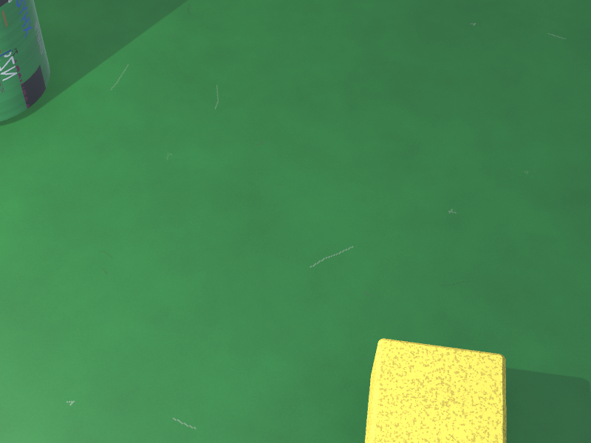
From the viewpoint of this photo, the surface at [466, 334] is 0.461 m away.
Along the camera's viewing axis, the surface at [452, 368] is 0.403 m out.
In camera coordinates, the surface at [433, 326] has a depth of 0.462 m.
The camera's distance to the surface at [483, 381] comes out to 0.399 m.
The camera is separated from the surface at [11, 70] by 0.508 m.
In this image, the depth of the surface at [492, 417] is roughly 0.389 m.
The surface at [234, 19] lies at roughly 0.599 m from the camera.
